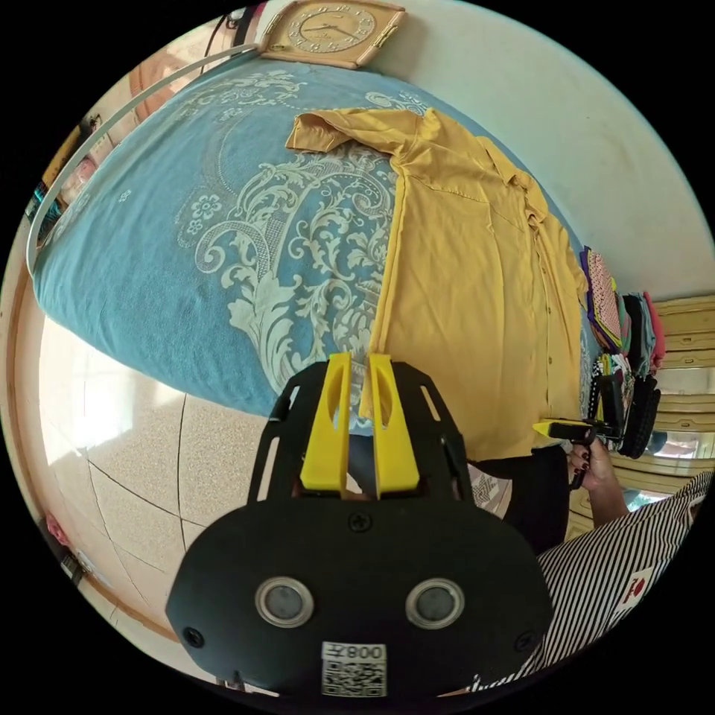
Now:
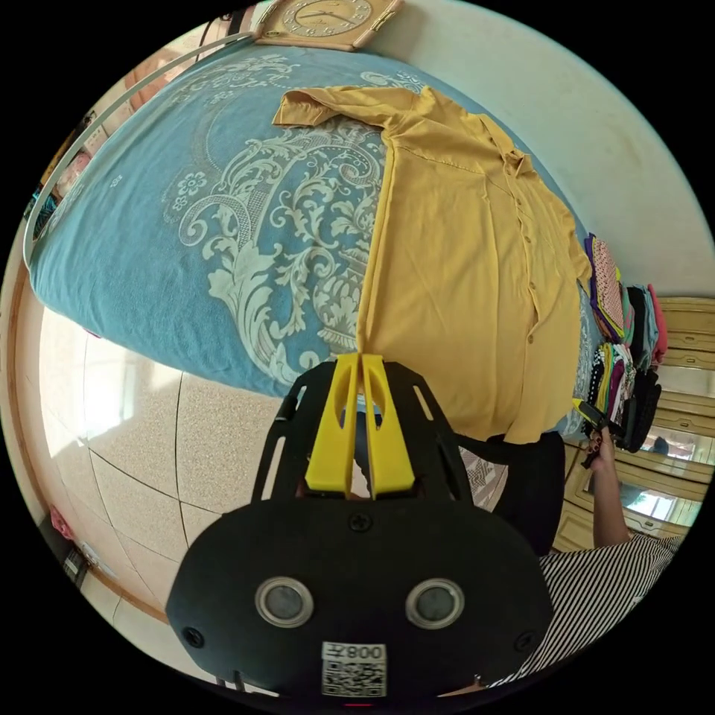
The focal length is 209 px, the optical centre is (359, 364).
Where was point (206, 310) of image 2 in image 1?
[227, 340]
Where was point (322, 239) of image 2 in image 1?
[340, 271]
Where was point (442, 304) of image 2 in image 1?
[451, 332]
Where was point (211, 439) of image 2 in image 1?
[214, 457]
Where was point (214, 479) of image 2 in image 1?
[217, 497]
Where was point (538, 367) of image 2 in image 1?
[540, 385]
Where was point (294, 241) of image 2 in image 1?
[313, 273]
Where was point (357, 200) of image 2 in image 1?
[370, 231]
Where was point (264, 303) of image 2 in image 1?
[285, 335]
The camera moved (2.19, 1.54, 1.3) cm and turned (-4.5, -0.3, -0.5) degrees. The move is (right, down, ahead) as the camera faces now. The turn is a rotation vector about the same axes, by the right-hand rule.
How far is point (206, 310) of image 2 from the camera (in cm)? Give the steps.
In image 1: (227, 340)
Lens distortion: too large to triangulate
Estimated depth ≈ 18.8 cm
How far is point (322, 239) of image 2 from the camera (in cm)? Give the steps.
In image 1: (340, 271)
Lens distortion: too large to triangulate
Estimated depth ≈ 22.1 cm
